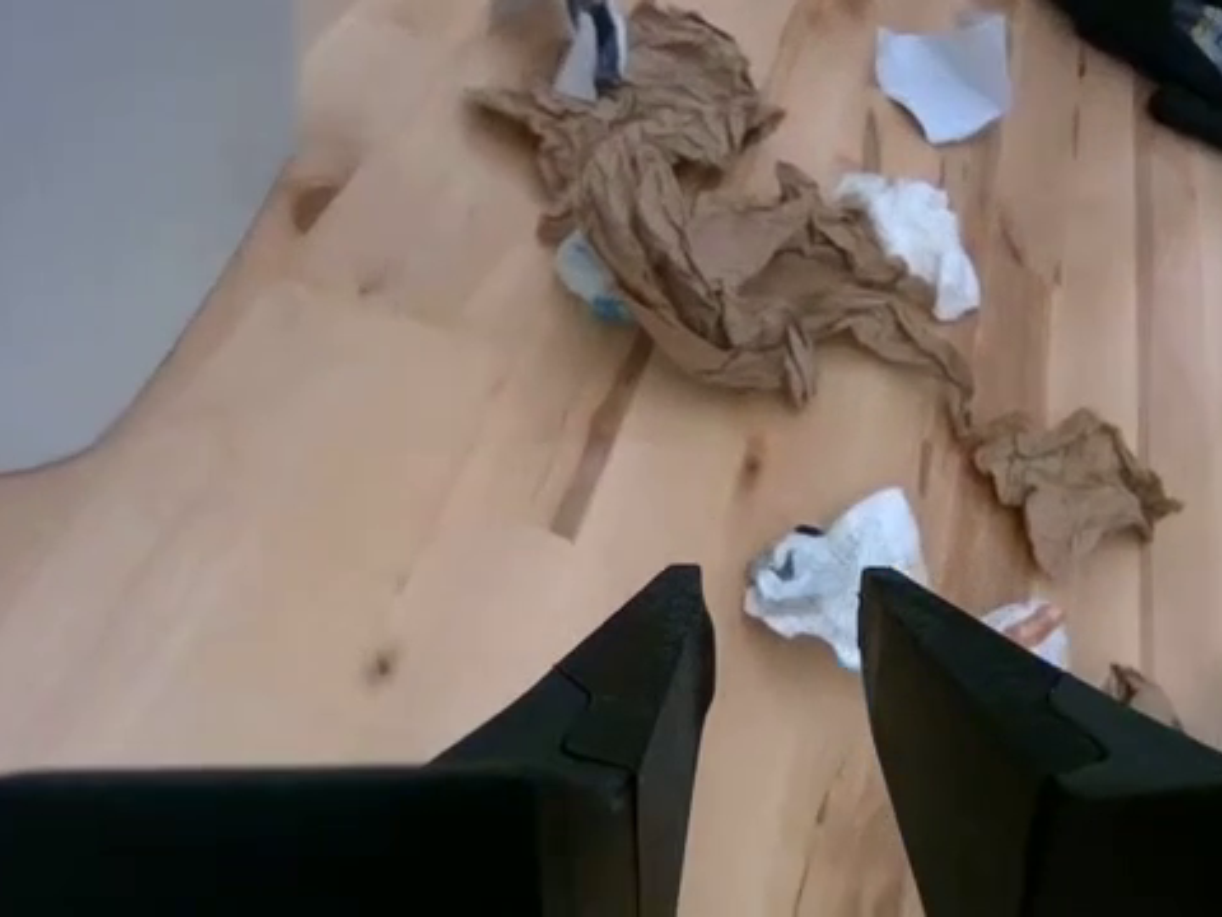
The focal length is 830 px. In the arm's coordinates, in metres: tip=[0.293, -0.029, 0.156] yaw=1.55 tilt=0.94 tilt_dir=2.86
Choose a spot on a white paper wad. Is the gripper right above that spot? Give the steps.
White paper wad: pixel (833, 574)
Where the gripper would land: (568, 807)
Error right in the picture ≈ 0.081 m
Error up in the picture ≈ 0.077 m
Picture right, in the arm's axes = (cos(yaw), sin(yaw)) = (cos(1.55), sin(1.55)) = (0.021, 1.000)
Picture up, in the arm's axes = (-sin(yaw), cos(yaw)) = (-1.000, 0.021)
Move = error right × picture right + error up × picture up = 0.081 × (0.021, 1.000) + 0.077 × (-1.000, 0.021) = (-0.075, 0.083) m
Goal = tip + move = (0.293, -0.029) + (-0.075, 0.083) = (0.218, 0.054) m
Distance to move = √((-0.075)² + 0.083²) = 0.112 m
Lined up (within 0.02 m)? 0.112 ≥ 0.02, so no
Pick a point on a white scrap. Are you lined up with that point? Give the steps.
White scrap: pixel (945, 77)
Where the gripper would land: (568, 807)
Error right in the picture ≈ 0.170 m
Error up in the picture ≈ 0.385 m
Picture right, in the arm's axes = (cos(yaw), sin(yaw)) = (cos(1.55), sin(1.55)) = (0.021, 1.000)
Picture up, in the arm's axes = (-sin(yaw), cos(yaw)) = (-1.000, 0.021)
Move = error right × picture right + error up × picture up = 0.170 × (0.021, 1.000) + 0.385 × (-1.000, 0.021) = (-0.381, 0.178) m
Goal = tip + move = (0.293, -0.029) + (-0.381, 0.178) = (-0.088, 0.149) m
Distance to move = √((-0.381)² + 0.178²) = 0.421 m
Lined up (within 0.02 m)? 0.421 ≥ 0.02, so no
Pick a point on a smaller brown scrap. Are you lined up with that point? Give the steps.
Smaller brown scrap: pixel (1070, 482)
Where the gripper would land: (568, 807)
Error right in the picture ≈ 0.192 m
Error up in the picture ≈ 0.132 m
Picture right, in the arm's axes = (cos(yaw), sin(yaw)) = (cos(1.55), sin(1.55)) = (0.021, 1.000)
Picture up, in the arm's axes = (-sin(yaw), cos(yaw)) = (-1.000, 0.021)
Move = error right × picture right + error up × picture up = 0.192 × (0.021, 1.000) + 0.132 × (-1.000, 0.021) = (-0.128, 0.195) m
Goal = tip + move = (0.293, -0.029) + (-0.128, 0.195) = (0.165, 0.166) m
Distance to move = √((-0.128)² + 0.195²) = 0.233 m
Lined up (within 0.02 m)? 0.233 ≥ 0.02, so no
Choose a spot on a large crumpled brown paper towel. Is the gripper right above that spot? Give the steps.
Large crumpled brown paper towel: pixel (681, 217)
Where the gripper would land: (568, 807)
Error right in the picture ≈ 0.013 m
Error up in the picture ≈ 0.191 m
Picture right, in the arm's axes = (cos(yaw), sin(yaw)) = (cos(1.55), sin(1.55)) = (0.021, 1.000)
Picture up, in the arm's axes = (-sin(yaw), cos(yaw)) = (-1.000, 0.021)
Move = error right × picture right + error up × picture up = 0.013 × (0.021, 1.000) + 0.191 × (-1.000, 0.021) = (-0.191, 0.017) m
Goal = tip + move = (0.293, -0.029) + (-0.191, 0.017) = (0.102, -0.012) m
Distance to move = √((-0.191)² + 0.017²) = 0.192 m
Lined up (within 0.02 m)? 0.192 ≥ 0.02, so no
